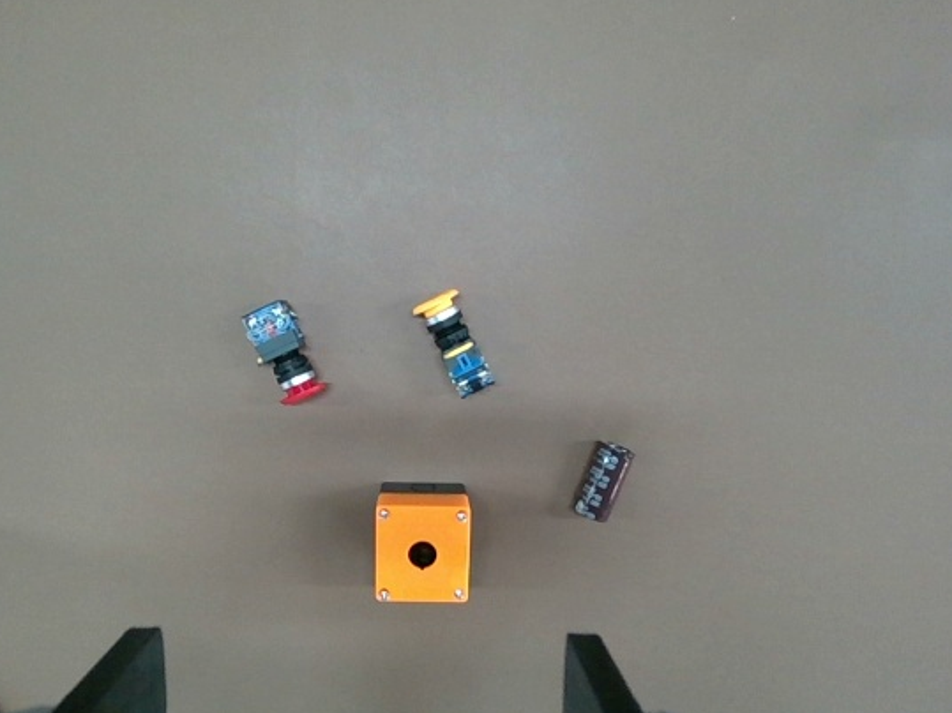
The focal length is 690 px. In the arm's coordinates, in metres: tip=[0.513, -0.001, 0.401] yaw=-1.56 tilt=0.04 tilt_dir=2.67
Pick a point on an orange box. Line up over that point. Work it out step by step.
Orange box: pixel (424, 542)
Where the gripper would land: (406, 402)
Gap right in the picture: about 0.014 m
Gap up in the picture: about -0.105 m
Picture right, in the arm's axes = (cos(yaw), sin(yaw)) = (cos(-1.56), sin(-1.56)) = (0.011, -1.000)
Picture up, in the arm's axes = (-sin(yaw), cos(yaw)) = (1.000, 0.011)
Move = gap right * picture right + gap up * picture up = 0.014 * (0.011, -1.000) + (-0.105) * (1.000, 0.011) = (-0.105, -0.015) m
New position = tip + move = (0.513, -0.001) + (-0.105, -0.015) = (0.408, -0.016) m
Length of the move = sqrt((-0.105)^2 + (-0.015)^2) = 0.106 m
Already lined up (within 0.02 m)? 0.106 >= 0.02, so no
